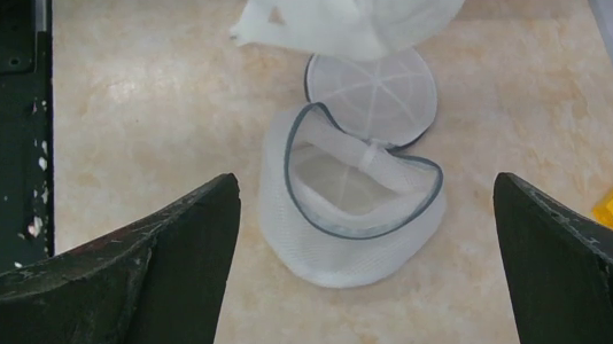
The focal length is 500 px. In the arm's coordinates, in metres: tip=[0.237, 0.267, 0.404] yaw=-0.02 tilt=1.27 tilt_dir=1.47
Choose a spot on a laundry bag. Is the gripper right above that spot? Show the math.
Laundry bag: pixel (350, 197)
Going straight down, the gripper lands at: (265, 276)
Error right in the image ≈ 0.084 m
Error up in the image ≈ 0.085 m
Image right, in the arm's axes = (cos(yaw), sin(yaw)) = (cos(-0.02), sin(-0.02)) = (1.000, -0.020)
Image up, in the arm's axes = (-sin(yaw), cos(yaw)) = (0.020, 1.000)
Move = error right × image right + error up × image up = 0.084 × (1.000, -0.020) + 0.085 × (0.020, 1.000) = (0.086, 0.083) m
New position = tip + move = (0.237, 0.267) + (0.086, 0.083) = (0.323, 0.350) m
Length of the move = √(0.086² + 0.083²) = 0.120 m
Lined up (within 0.02 m)? 0.120 ≥ 0.02, so no
